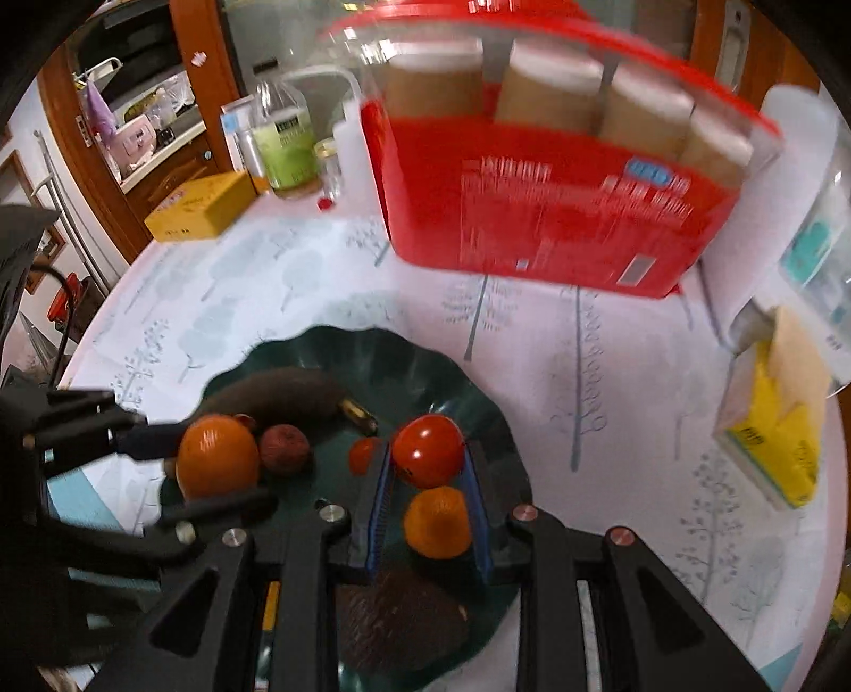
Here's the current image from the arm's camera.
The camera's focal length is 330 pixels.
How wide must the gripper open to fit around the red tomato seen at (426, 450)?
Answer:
1.0 inches or so.
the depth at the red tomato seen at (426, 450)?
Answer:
Roughly 4.3 inches.
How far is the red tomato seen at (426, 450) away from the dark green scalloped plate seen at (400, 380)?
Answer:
My estimate is 4.0 inches.
